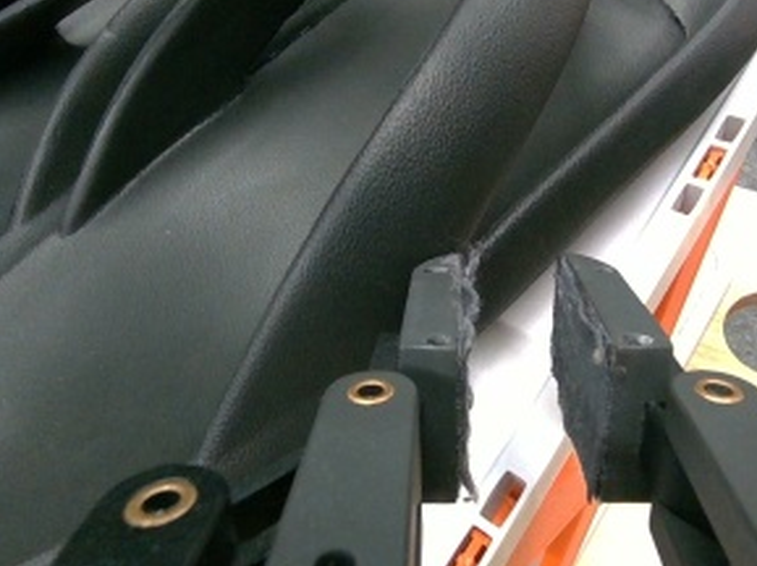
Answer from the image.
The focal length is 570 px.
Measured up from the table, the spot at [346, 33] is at 20.0 centimetres.
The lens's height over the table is 28.7 centimetres.
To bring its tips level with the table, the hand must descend 19.1 centimetres.
